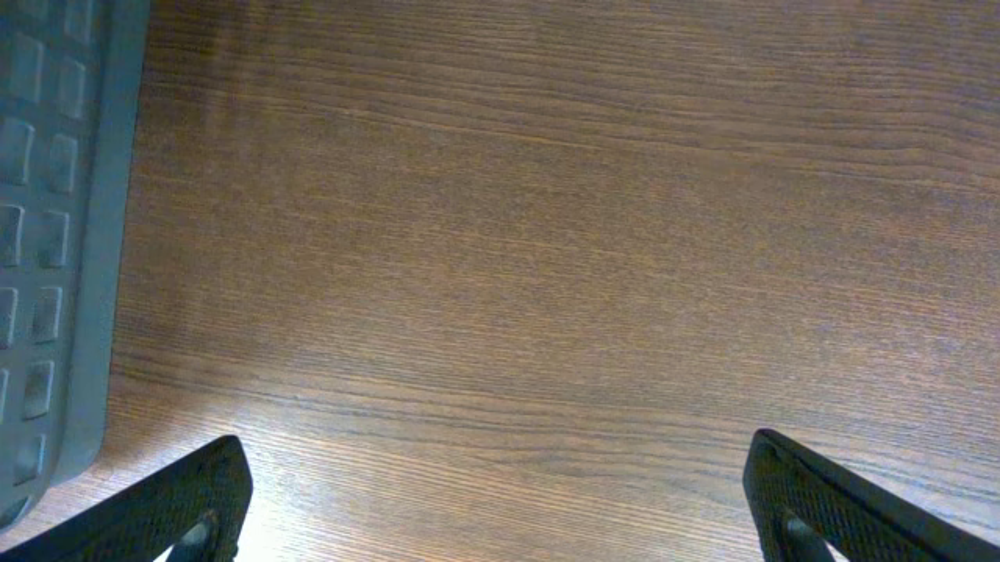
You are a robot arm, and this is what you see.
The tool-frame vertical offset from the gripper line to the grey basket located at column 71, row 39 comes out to 7 cm up.
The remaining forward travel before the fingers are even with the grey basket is 20 cm.
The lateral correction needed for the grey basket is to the left.
